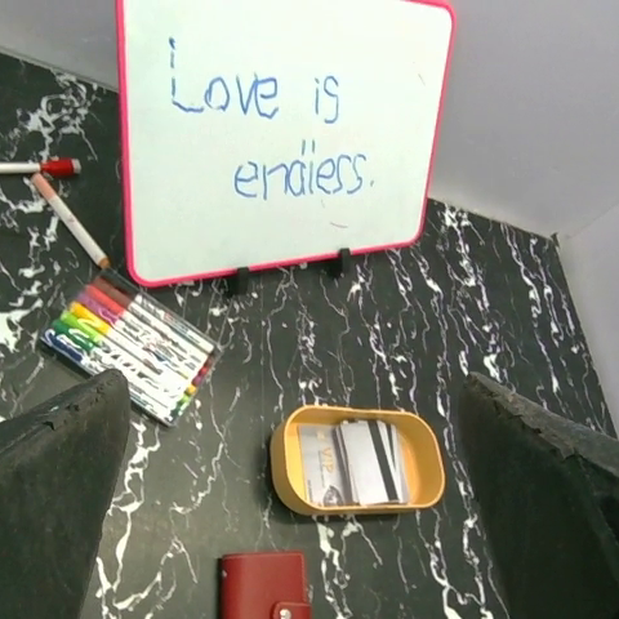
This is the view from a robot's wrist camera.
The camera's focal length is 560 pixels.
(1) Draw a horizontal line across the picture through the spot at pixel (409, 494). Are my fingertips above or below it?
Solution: Above.
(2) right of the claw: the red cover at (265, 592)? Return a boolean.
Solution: False
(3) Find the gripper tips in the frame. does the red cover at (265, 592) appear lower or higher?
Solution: Lower.
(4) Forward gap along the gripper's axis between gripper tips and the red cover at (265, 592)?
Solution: Around 1.6 in.
